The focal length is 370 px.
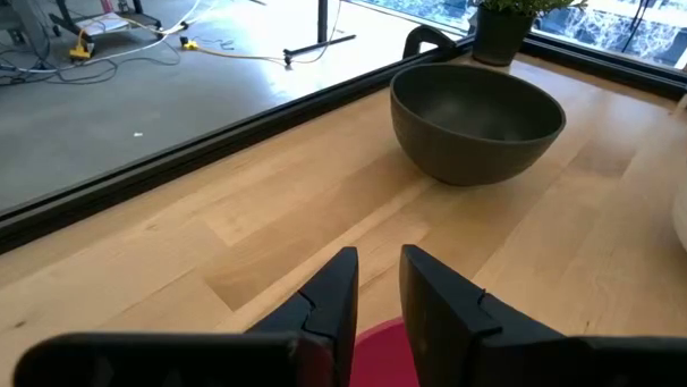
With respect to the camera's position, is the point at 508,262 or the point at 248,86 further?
the point at 248,86

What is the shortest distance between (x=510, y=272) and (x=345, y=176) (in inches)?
6.36

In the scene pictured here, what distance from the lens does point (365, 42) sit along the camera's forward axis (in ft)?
10.050

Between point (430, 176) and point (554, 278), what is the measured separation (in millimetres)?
138

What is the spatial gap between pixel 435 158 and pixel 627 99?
0.426 meters

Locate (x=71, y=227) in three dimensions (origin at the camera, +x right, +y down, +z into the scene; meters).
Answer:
(-0.202, 0.025, 0.270)

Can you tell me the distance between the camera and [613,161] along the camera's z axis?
1.324 feet

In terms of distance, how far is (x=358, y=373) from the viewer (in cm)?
14.9

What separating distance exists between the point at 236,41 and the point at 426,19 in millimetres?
1722

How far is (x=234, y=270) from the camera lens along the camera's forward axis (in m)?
0.255

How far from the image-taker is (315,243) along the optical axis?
280 millimetres

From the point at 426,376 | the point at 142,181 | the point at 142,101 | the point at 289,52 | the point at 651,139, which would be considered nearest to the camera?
the point at 426,376

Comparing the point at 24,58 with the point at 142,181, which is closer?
the point at 142,181

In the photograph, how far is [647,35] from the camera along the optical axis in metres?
2.710

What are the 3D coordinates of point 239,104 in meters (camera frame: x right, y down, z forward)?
(-0.597, -0.508, 2.120)

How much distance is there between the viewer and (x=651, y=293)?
0.882 ft

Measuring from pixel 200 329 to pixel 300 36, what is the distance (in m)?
3.151

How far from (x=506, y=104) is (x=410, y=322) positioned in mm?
345

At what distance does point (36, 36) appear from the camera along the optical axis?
2.320 meters

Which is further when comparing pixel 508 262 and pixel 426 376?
pixel 508 262

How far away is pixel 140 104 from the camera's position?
2.023 m

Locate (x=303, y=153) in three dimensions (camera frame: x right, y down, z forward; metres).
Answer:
(-0.040, -0.039, 0.366)

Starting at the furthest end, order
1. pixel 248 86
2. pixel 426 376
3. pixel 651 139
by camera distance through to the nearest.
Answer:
pixel 248 86 → pixel 651 139 → pixel 426 376
